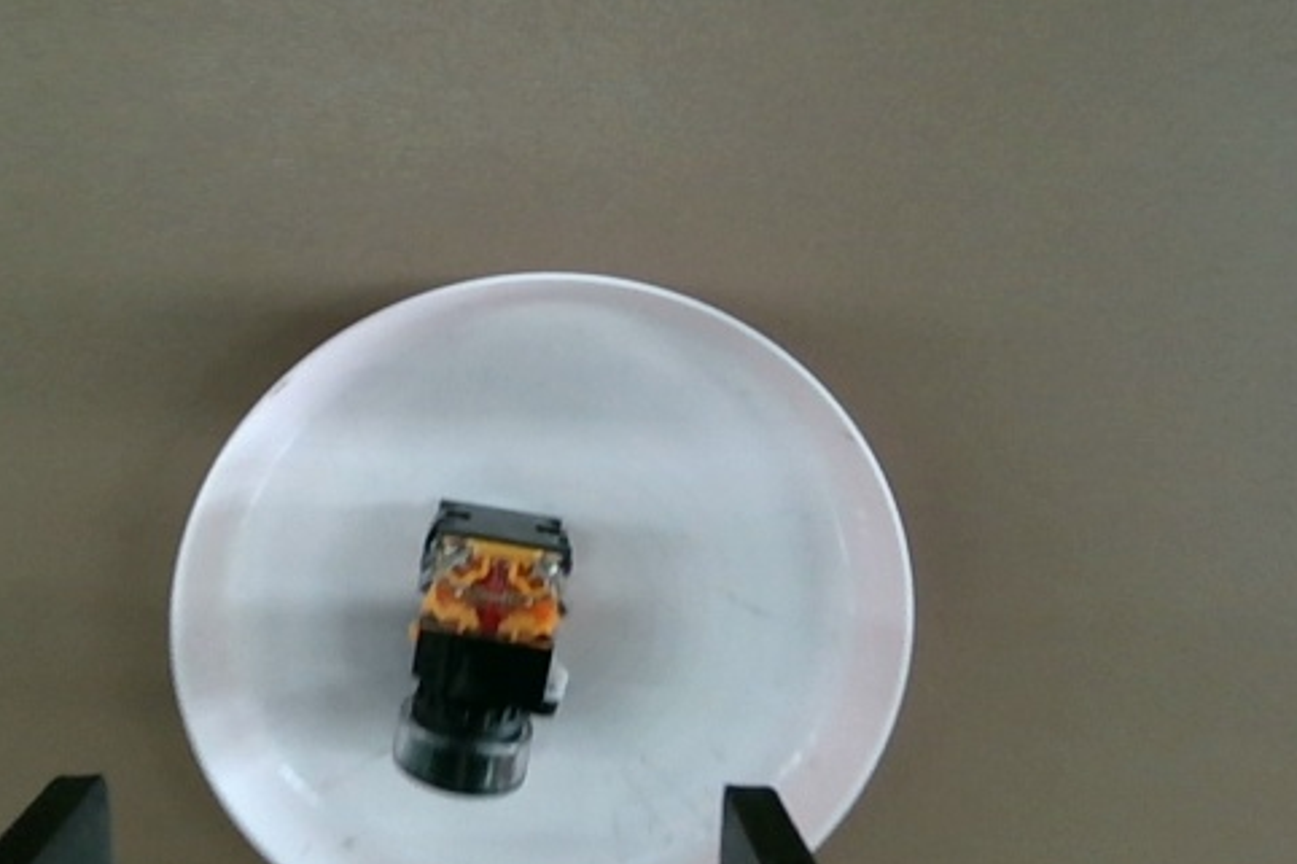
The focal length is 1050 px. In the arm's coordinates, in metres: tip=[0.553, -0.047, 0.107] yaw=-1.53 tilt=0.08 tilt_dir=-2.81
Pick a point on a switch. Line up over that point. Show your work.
Switch: at (488, 652)
Going straight down, the gripper lands at: (436, 617)
Gap right in the picture ≈ 0.012 m
Gap up in the picture ≈ -0.008 m
Picture right, in the arm's axes = (cos(yaw), sin(yaw)) = (cos(-1.53), sin(-1.53)) = (0.041, -0.999)
Picture up, in the arm's axes = (-sin(yaw), cos(yaw)) = (0.999, 0.041)
Move = gap right × picture right + gap up × picture up = 0.012 × (0.041, -0.999) + (-0.008) × (0.999, 0.041) = (-0.008, -0.012) m
New position = tip + move = (0.553, -0.047) + (-0.008, -0.012) = (0.545, -0.059) m
Distance to move = √((-0.008)² + (-0.012)²) = 0.014 m
Lined up before moving (within 0.02 m)? 0.014 < 0.02, so yes
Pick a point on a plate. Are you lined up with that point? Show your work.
Plate: at (757, 480)
Going straight down, the gripper lands at: (436, 617)
Gap right in the picture ≈ 0.081 m
Gap up in the picture ≈ 0.026 m
Picture right, in the arm's axes = (cos(yaw), sin(yaw)) = (cos(-1.53), sin(-1.53)) = (0.041, -0.999)
Picture up, in the arm's axes = (-sin(yaw), cos(yaw)) = (0.999, 0.041)
Move = gap right × picture right + gap up × picture up = 0.081 × (0.041, -0.999) + 0.026 × (0.999, 0.041) = (0.029, -0.080) m
New position = tip + move = (0.553, -0.047) + (0.029, -0.080) = (0.582, -0.127) m
Distance to move = √(0.029² + (-0.080)²) = 0.085 m
Lined up (within 0.02 m)? 0.085 ≥ 0.02, so no
